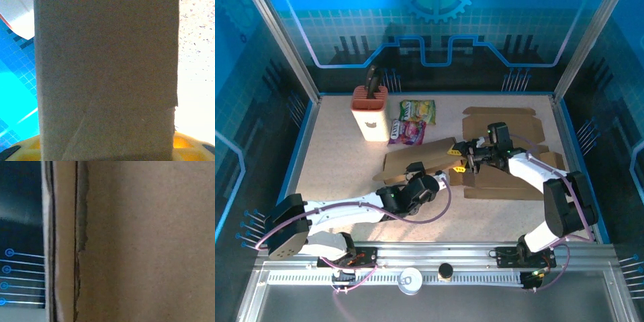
The estimated depth of the doubled cardboard strip at pixel 148,250 from the camera is 8.5cm.
Point 114,314 has a depth from the camera of 8.4cm.
Point 51,223 sits 6.4cm from the camera.
Taking depth into account, the doubled cardboard strip at pixel 148,250 and point 48,193 are 3.5cm apart.
Of point 136,235 and point 48,193, the one in front from the camera's view is point 48,193.
In camera coordinates, point 81,180 has a depth of 8.0cm.
Along the camera's viewing axis, point 142,264 is 8.5cm out.
Measured point to point, point 81,180 and point 60,287 are 3.0cm apart.
